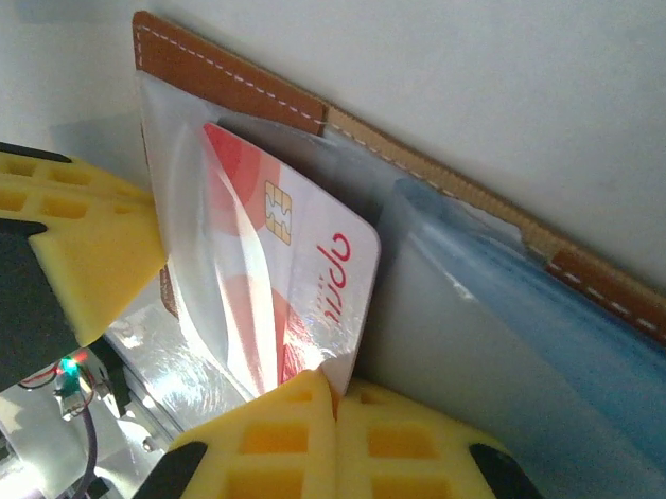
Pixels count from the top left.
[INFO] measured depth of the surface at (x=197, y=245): 4.5 inches
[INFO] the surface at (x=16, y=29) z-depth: 6.2 inches
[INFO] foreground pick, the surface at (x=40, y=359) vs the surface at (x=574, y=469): the surface at (x=574, y=469)
